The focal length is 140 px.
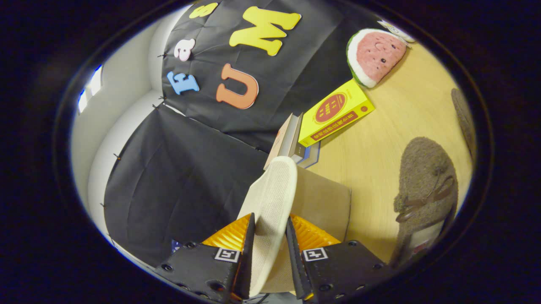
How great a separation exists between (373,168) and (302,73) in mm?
626

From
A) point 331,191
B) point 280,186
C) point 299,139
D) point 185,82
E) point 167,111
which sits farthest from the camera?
point 167,111

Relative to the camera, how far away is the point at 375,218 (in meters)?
0.146

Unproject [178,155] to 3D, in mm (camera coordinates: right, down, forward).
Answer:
(-762, 11, 891)

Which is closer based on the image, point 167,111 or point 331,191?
point 331,191

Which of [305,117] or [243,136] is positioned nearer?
[305,117]

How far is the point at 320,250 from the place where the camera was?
6.0 centimetres

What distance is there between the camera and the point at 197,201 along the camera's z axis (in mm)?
801

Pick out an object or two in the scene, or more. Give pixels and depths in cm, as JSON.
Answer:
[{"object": "worktop", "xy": [380, 152], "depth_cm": 21.1}, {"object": "slipper", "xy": [270, 202], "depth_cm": 13.6}]

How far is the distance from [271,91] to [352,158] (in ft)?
2.104

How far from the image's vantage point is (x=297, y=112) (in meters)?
0.788

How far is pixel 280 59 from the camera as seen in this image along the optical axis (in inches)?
20.93

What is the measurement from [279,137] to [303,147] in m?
0.178

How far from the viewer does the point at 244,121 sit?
3.155ft

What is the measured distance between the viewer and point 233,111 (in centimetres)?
91.9

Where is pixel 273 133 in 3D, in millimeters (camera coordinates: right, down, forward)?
(-6, -176, 978)

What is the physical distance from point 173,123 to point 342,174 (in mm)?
1362

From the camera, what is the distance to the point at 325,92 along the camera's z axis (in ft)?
2.036
